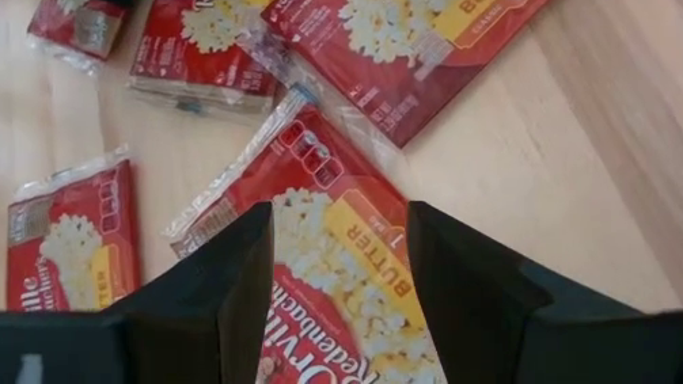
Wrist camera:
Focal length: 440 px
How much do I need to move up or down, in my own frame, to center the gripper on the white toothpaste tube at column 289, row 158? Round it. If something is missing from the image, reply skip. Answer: skip
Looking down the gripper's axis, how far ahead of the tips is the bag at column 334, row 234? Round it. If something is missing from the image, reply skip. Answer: 3 inches
